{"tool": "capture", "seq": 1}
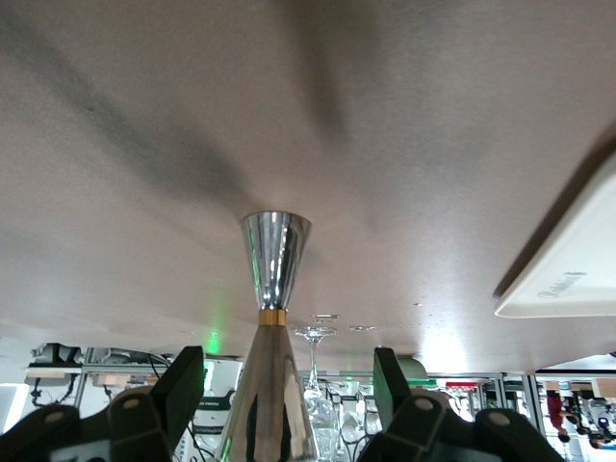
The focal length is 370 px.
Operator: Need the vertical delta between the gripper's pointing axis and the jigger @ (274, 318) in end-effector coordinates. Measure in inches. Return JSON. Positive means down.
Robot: {"down_in": -0.7}
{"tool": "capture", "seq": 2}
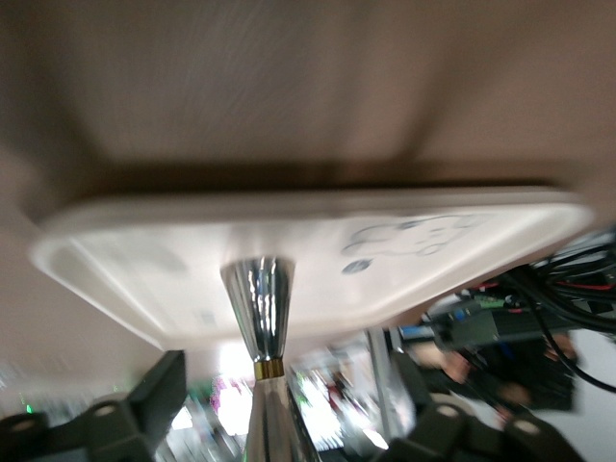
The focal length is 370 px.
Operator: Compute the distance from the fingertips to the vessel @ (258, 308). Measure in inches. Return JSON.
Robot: {"answer_in": 1.7}
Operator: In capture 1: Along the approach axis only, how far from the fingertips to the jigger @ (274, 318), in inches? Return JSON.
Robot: {"answer_in": 1.0}
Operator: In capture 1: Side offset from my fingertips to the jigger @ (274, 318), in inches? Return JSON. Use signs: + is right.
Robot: {"right_in": -0.3}
